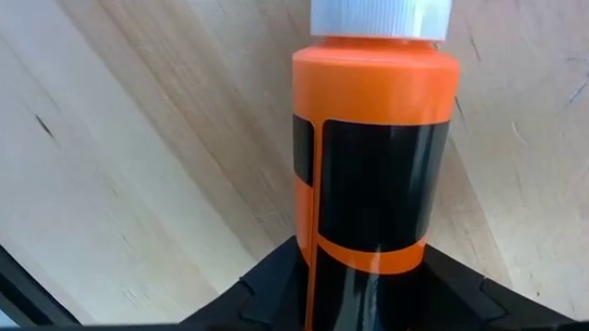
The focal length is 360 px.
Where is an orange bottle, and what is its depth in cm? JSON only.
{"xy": [374, 76], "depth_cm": 6.0}
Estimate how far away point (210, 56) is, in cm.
8.8
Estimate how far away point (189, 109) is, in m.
0.09
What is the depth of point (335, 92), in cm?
6.2
